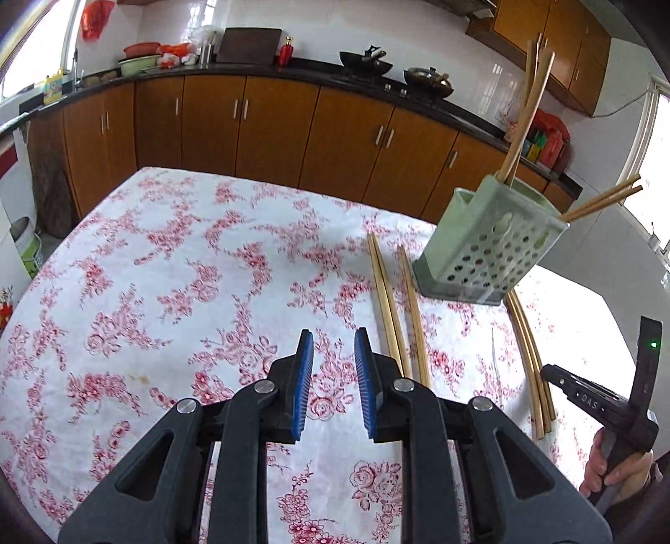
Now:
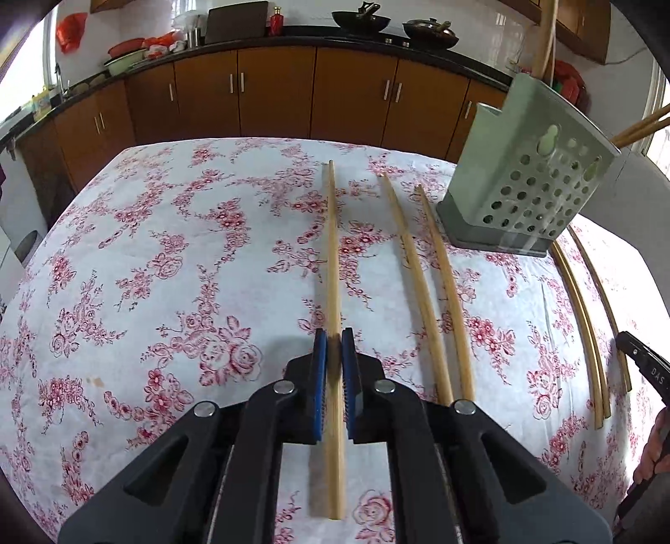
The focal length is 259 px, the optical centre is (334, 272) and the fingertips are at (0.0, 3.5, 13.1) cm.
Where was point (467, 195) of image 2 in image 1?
[437, 260]
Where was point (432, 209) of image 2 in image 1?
[409, 266]
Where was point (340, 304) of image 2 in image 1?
[340, 333]
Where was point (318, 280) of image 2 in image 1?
[325, 316]
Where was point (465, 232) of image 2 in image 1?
[432, 286]
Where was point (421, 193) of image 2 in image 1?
[402, 252]
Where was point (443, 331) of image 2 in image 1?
[410, 357]
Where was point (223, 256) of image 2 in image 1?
[252, 290]
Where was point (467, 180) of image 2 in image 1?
[438, 248]
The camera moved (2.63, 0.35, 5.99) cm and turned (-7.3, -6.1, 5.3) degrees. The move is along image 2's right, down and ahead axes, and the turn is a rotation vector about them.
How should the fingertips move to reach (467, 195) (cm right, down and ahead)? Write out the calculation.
Same point in image 1: (437, 260)
Lens distortion: too large to triangulate
Estimated depth ≈ 16.7 cm
Right of the camera ≈ 9.9 cm
Down from the camera ≈ -5.6 cm
Offset = (right, down, depth) − fingertips = (9.9, -5.6, 16.7) − (0.0, 3.5, 13.1) = (9.9, -9.1, 3.6) cm
Between the fingers? no
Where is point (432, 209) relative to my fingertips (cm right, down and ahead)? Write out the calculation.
Same point in image 1: (409, 266)
Lens distortion: too large to triangulate
Estimated depth ≈ 21.3 cm
Right of the camera ≈ 8.7 cm
Down from the camera ≈ -5.5 cm
Offset = (right, down, depth) − fingertips = (8.7, -5.5, 21.3) − (0.0, 3.5, 13.1) = (8.7, -9.0, 8.2) cm
Between the fingers? no
